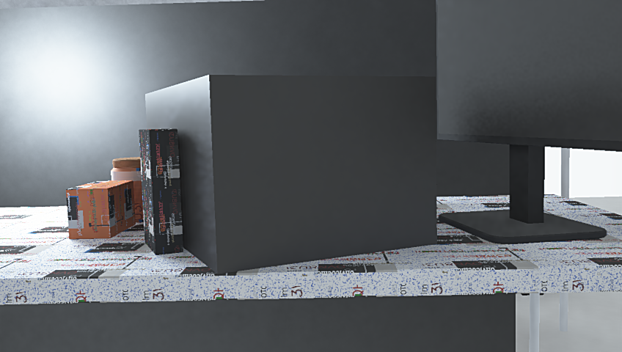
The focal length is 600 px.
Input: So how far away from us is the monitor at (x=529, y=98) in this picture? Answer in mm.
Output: 831
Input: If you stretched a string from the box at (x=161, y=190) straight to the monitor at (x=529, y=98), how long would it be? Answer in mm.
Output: 516
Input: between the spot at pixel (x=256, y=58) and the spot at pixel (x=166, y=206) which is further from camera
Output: spot at pixel (x=256, y=58)
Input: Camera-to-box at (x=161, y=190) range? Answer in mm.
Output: 767
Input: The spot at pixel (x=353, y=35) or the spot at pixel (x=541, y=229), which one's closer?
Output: spot at pixel (x=541, y=229)
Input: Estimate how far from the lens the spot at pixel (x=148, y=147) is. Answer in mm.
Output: 769
